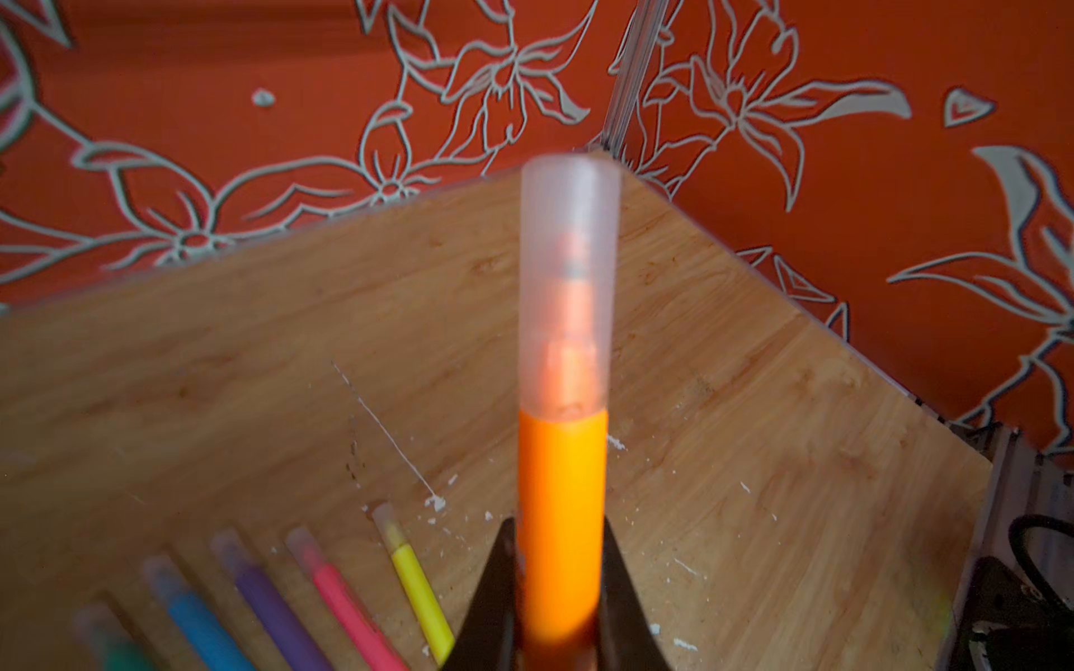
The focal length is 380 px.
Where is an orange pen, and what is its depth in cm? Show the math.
Pixel: (568, 236)
Opposite edges: (519, 411), (607, 414)
Span in the image = √((607 - 519)² + (414 - 411)²) = 88 px
Real span ≈ 1.3 cm
Distance from the camera = focal length × real span / span in the image = 380 × 1.3 / 88 = 5.6 cm
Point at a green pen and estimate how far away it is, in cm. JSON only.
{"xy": [102, 634], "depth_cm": 23.8}
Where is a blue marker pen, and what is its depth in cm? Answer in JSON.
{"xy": [218, 651], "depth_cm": 23.9}
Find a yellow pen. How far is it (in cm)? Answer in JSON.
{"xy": [411, 576], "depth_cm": 27.9}
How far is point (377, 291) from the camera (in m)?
0.439
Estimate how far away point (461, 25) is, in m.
0.470
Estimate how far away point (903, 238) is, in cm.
50.0
